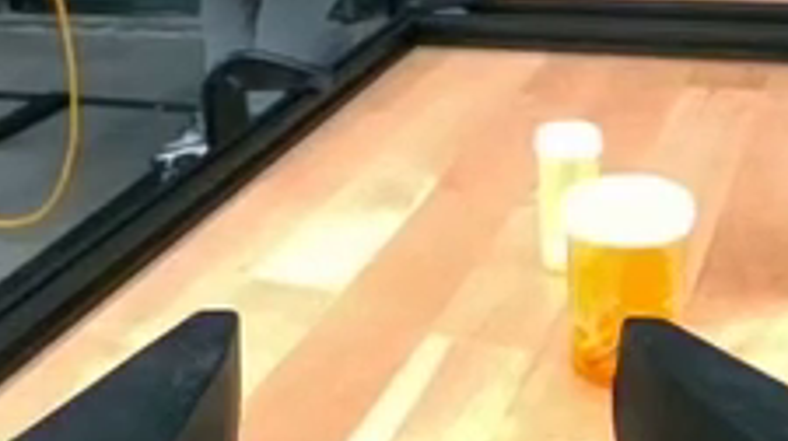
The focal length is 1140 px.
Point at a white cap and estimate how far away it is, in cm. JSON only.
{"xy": [628, 208], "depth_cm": 39.0}
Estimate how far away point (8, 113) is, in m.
3.40
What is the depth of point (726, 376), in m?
0.09
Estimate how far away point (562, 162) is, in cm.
46.3
